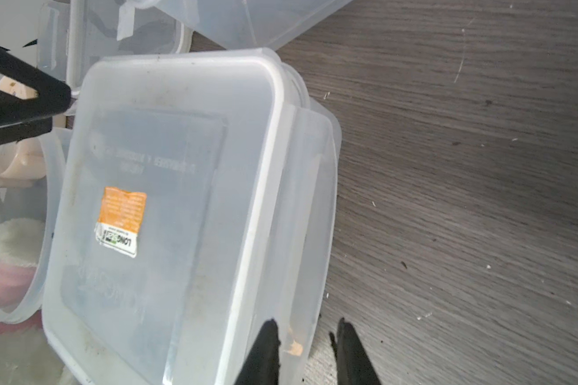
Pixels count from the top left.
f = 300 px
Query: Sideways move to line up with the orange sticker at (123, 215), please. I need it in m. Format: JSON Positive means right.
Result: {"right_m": -0.110}
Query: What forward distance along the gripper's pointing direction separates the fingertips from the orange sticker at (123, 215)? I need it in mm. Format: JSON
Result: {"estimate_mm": 72}
